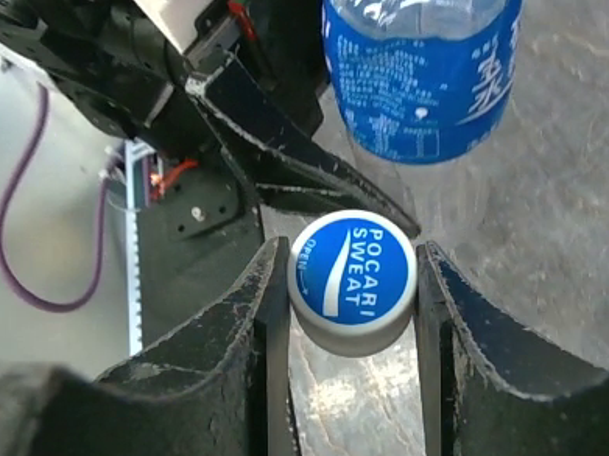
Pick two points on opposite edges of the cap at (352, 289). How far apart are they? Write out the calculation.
True size ≈ 3.1 cm
Edge pixels: (352, 210), (352, 357)
Size in pixels = 357 − 210 = 147 px
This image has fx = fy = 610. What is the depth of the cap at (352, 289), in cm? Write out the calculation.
Distance from the camera = focal length × true size ÷ size in pixels = 610 × 3.1 ÷ 147 = 12.9 cm
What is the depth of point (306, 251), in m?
0.13
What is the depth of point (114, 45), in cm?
30.7
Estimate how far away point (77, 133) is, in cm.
62.0
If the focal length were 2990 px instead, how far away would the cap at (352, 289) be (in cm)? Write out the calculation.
Distance from the camera = focal length × true size ÷ size in pixels = 2990 × 3.1 ÷ 147 = 63.1 cm
